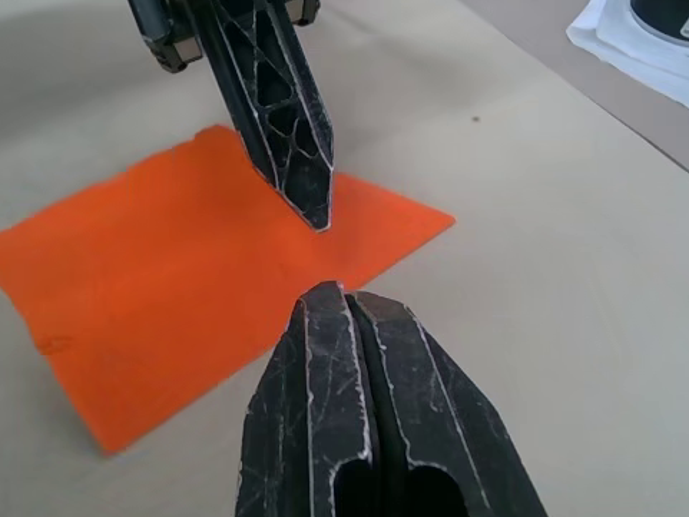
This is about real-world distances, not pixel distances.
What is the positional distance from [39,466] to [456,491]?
0.13 meters

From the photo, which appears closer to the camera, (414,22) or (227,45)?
(227,45)

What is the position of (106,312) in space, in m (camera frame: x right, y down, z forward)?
(-0.074, 0.017, 0.173)

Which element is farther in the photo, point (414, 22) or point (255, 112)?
point (414, 22)

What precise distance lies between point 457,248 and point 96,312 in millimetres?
122

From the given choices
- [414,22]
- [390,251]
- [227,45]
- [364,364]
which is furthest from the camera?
[414,22]

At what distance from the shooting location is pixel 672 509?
162mm

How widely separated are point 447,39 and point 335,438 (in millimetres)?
250

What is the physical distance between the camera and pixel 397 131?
23.1 cm

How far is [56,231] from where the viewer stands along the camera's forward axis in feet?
0.62

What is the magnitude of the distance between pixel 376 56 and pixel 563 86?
8.8cm

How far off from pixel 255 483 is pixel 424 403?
2.1cm

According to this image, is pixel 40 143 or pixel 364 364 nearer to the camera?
pixel 364 364

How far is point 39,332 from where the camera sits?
0.549 feet

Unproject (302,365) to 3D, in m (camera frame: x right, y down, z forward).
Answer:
(-0.005, 0.013, 0.069)

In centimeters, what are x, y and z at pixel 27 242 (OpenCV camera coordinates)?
(-10.8, -0.5, 18.5)

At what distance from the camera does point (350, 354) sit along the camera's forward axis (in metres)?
0.07

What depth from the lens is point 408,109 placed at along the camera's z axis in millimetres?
239

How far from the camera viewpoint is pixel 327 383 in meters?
0.07

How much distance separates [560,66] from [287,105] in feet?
0.55

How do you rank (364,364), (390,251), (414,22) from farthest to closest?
1. (414,22)
2. (390,251)
3. (364,364)

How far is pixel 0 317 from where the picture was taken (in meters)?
0.17

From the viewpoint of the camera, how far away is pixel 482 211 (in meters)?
0.21
